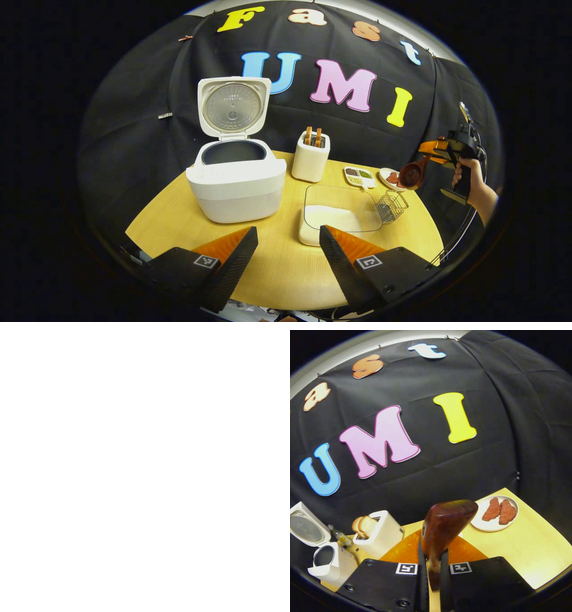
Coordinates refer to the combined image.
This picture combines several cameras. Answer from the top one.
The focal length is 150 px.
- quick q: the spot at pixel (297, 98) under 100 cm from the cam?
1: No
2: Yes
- 2
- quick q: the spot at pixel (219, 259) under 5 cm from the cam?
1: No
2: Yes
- 1
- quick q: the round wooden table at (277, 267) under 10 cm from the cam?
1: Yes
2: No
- 2
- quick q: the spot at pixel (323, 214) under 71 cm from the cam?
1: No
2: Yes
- 2
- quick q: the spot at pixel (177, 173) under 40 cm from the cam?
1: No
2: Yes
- 1
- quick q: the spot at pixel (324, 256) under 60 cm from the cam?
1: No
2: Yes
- 2
